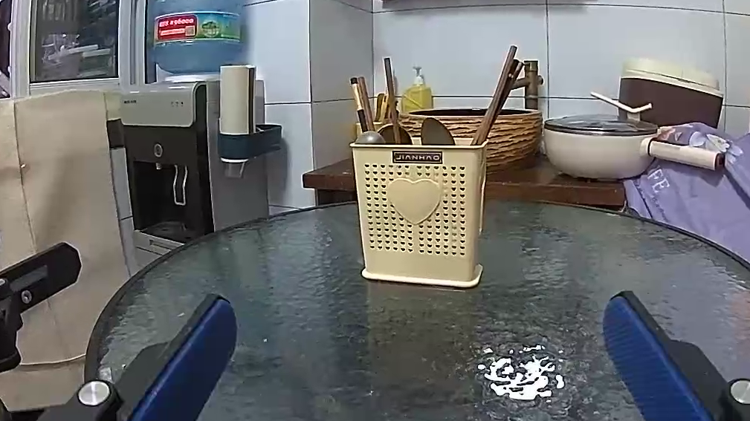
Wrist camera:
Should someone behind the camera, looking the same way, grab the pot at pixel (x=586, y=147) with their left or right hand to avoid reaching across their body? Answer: Right.
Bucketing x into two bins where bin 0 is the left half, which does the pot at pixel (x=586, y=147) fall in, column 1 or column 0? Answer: Column 1.
